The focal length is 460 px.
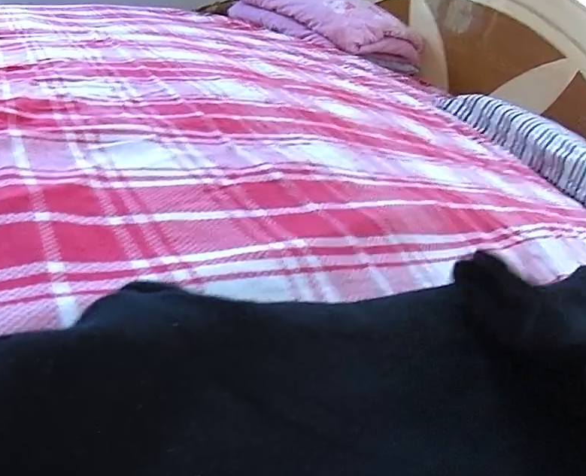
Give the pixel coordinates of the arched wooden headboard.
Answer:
[549,65]

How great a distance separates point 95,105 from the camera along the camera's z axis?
1.186 ft

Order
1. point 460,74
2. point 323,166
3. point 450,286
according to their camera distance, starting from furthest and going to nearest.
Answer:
1. point 460,74
2. point 323,166
3. point 450,286

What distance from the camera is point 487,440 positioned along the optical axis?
179 millimetres

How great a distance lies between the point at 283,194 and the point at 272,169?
0.125ft

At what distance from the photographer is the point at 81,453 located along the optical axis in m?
0.104

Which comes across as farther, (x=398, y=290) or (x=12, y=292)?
(x=398, y=290)

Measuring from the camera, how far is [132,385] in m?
0.125

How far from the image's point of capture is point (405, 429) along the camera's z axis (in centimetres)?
16.5

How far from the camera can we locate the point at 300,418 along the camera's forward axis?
5.82 inches

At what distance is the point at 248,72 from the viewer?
63.0 centimetres

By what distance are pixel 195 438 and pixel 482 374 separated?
0.151 meters

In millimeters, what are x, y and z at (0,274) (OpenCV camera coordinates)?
(-119, 11, 161)

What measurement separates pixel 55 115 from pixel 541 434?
1.263ft

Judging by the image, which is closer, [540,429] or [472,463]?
[472,463]

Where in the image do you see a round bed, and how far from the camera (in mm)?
[98, 156], 280 mm

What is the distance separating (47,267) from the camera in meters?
0.174

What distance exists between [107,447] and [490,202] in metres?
0.466

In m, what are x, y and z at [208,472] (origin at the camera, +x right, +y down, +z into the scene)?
(-0.022, 0.067, 0.119)
